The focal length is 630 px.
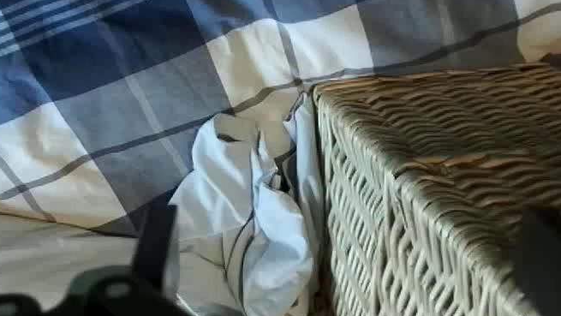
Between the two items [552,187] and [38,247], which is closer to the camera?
[552,187]

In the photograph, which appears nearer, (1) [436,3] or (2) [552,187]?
(2) [552,187]

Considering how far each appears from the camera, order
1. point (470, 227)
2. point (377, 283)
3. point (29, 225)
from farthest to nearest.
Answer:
point (29, 225)
point (377, 283)
point (470, 227)

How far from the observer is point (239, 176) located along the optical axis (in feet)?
2.148

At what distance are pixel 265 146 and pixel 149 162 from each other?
0.398ft

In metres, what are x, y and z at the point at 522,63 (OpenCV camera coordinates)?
(0.247, -0.097, 0.673)

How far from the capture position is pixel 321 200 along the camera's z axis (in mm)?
656

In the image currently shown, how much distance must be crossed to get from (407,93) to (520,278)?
1.523ft

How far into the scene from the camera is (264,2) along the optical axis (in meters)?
0.576

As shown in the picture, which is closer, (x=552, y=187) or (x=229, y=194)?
(x=552, y=187)

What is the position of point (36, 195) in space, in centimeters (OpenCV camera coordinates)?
(-25.2, 3.9, 62.9)

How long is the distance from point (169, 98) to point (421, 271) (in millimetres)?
292

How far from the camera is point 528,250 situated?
16.0 centimetres

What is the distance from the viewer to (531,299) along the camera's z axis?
6.27 inches

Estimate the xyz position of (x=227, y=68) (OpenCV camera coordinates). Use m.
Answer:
(-0.052, -0.086, 0.602)

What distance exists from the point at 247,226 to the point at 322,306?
118 mm

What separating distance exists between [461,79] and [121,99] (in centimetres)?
33.7

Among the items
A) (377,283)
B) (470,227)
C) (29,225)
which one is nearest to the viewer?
(470,227)

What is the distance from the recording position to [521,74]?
2.154ft

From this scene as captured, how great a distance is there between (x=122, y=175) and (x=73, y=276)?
0.114m

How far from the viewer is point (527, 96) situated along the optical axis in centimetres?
61.3

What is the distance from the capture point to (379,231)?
0.508m

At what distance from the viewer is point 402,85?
632mm
